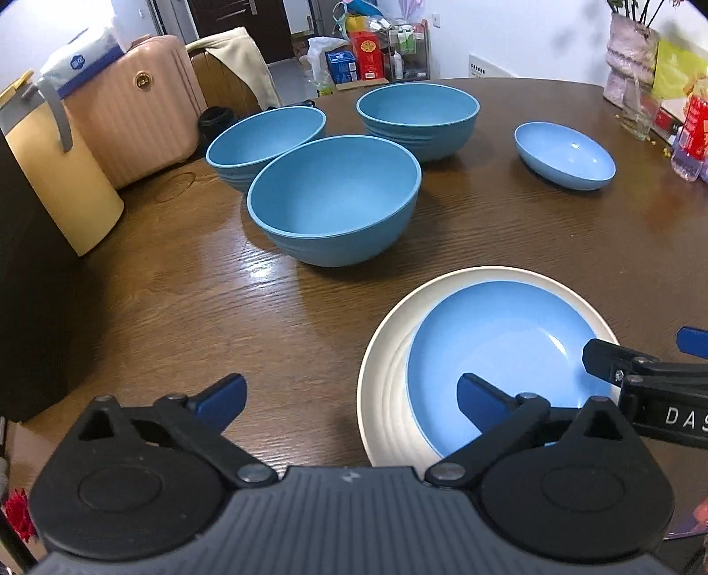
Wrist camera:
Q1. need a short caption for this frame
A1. Gripper over blue bowls and plates

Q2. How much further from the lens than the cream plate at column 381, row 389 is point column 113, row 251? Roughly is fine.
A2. Close to 18 cm.

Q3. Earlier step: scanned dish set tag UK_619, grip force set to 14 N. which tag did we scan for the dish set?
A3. UK_619

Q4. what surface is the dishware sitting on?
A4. brown wooden table

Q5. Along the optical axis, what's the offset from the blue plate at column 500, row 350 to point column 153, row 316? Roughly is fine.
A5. Close to 8 cm.

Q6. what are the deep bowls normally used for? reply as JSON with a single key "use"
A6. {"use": "holding or serving food"}

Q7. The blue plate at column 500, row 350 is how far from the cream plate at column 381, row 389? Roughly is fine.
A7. Straight line: 9 cm.

